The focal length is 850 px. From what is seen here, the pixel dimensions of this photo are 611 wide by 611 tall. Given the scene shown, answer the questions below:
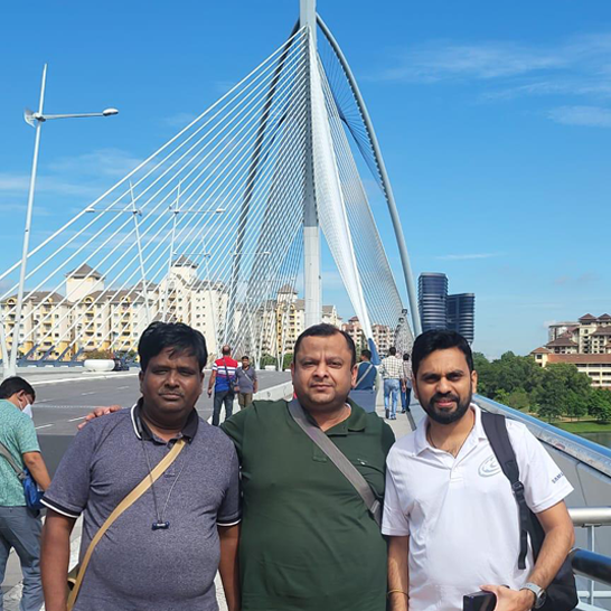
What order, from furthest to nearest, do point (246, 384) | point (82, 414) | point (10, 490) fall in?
point (82, 414), point (246, 384), point (10, 490)

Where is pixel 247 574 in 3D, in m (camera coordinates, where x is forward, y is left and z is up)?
(2.44, 0.17, -0.78)

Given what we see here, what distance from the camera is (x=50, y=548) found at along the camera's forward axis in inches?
94.2

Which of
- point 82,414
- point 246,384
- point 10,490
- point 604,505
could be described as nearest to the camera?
point 604,505

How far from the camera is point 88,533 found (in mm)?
2389

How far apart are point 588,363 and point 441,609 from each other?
229 feet

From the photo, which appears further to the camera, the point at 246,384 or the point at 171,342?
the point at 246,384

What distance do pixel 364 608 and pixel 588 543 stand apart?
2.93ft

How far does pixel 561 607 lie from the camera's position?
220 centimetres

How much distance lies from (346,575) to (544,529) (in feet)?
1.82

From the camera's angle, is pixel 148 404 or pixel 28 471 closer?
pixel 148 404

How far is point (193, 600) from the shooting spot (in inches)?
93.7

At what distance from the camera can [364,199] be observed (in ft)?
84.4

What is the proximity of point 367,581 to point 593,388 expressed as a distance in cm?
4933

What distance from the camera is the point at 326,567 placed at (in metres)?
2.35

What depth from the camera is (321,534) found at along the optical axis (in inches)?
93.0

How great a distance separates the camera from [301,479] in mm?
2402

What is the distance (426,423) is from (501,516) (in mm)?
336

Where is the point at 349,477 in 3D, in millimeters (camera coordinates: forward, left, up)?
(2412, -126, -489)

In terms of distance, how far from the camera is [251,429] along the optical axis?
2546 mm

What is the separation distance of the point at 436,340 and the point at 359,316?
18951mm

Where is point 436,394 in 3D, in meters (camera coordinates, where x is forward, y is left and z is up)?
(2.30, -0.36, -0.24)

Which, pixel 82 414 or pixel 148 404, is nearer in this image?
pixel 148 404
